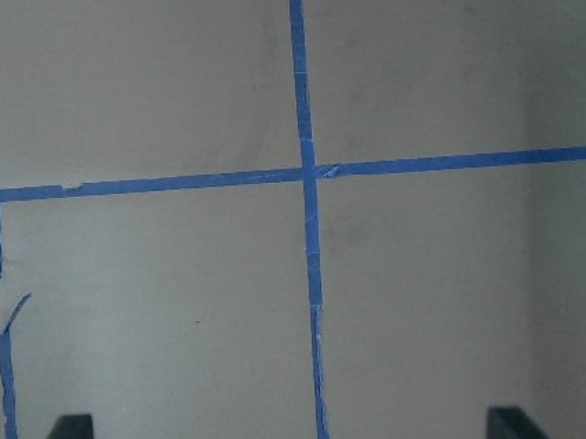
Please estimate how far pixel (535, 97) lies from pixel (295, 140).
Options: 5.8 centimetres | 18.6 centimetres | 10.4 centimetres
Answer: 18.6 centimetres
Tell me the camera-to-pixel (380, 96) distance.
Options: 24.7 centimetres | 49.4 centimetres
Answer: 49.4 centimetres
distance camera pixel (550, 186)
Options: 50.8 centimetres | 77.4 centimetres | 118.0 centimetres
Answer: 50.8 centimetres
